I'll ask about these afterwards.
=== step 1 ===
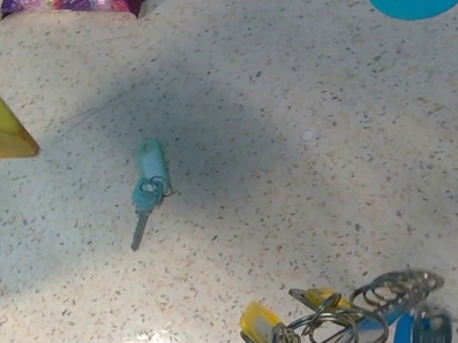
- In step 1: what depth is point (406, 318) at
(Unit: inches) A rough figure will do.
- approximately 10 inches
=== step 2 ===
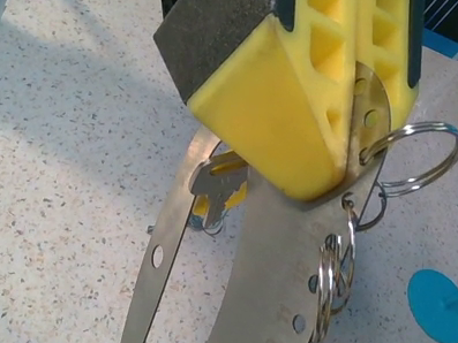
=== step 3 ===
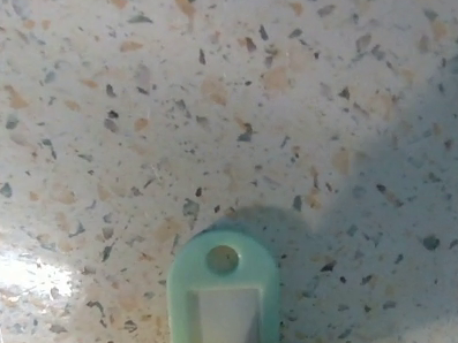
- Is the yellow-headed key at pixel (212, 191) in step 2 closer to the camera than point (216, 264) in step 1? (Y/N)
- Y
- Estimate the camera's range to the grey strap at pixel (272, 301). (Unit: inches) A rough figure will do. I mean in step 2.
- approximately 4 inches
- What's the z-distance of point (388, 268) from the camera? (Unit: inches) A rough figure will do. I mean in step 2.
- approximately 16 inches
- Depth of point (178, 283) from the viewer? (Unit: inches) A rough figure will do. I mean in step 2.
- approximately 13 inches
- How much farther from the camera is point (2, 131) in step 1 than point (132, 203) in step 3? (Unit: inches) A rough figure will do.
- 2 inches
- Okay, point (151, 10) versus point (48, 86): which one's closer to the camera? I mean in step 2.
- point (48, 86)
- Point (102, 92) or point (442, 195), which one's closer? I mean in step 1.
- point (442, 195)
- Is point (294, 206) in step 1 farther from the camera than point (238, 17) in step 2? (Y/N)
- Y
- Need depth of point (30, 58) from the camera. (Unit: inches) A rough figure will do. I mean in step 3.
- approximately 3 inches
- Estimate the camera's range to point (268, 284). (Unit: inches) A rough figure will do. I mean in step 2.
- approximately 4 inches
